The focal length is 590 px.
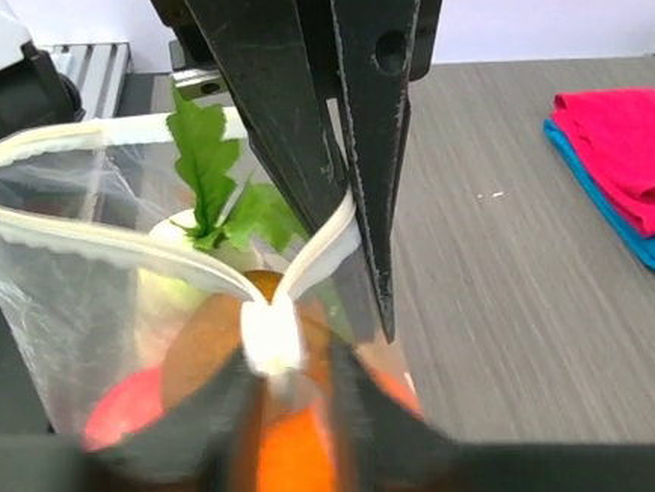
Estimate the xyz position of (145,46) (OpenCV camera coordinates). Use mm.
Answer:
(-229, -250, 750)

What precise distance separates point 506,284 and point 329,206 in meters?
0.369

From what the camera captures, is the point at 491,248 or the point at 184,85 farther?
the point at 491,248

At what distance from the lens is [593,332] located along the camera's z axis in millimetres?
452

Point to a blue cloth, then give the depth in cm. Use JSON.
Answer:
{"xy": [636, 236], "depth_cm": 50.6}

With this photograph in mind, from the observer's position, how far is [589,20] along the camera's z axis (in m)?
0.788

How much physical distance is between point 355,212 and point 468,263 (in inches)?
14.42

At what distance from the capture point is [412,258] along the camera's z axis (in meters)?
0.501

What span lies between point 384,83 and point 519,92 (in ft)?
2.008

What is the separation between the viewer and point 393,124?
0.137 metres

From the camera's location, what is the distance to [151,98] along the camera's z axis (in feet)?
2.216

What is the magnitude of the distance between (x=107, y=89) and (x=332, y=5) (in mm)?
617

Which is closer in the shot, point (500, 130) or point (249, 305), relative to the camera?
point (249, 305)

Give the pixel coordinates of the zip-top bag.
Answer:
[64,305]

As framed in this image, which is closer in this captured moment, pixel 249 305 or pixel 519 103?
pixel 249 305

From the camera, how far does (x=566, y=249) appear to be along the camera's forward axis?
51.5 cm

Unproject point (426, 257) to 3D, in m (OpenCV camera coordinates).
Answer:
(0.083, 0.010, 0.503)

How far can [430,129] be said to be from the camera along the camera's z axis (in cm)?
63.5

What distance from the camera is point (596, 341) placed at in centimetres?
44.7
